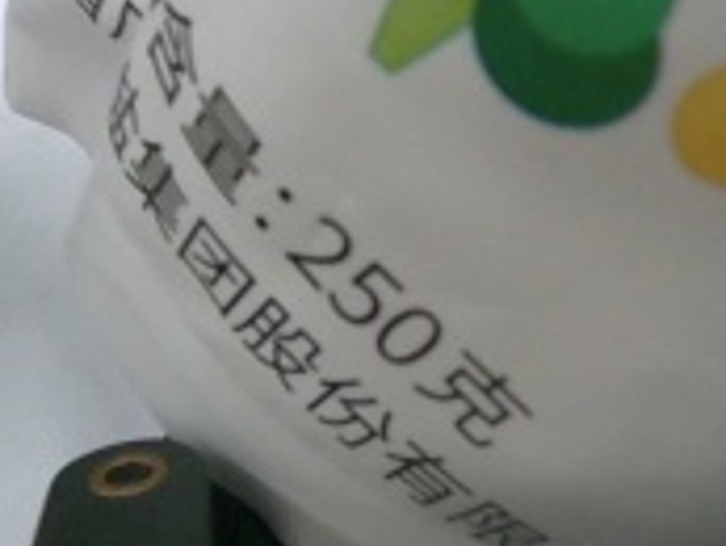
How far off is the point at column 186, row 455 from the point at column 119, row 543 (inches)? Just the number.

0.4

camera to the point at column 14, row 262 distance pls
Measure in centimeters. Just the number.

23.1

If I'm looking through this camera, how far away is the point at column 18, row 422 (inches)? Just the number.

7.7

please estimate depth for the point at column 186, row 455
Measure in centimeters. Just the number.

7.9

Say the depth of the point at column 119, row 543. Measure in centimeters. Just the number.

6.9

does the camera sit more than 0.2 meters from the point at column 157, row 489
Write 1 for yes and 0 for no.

0

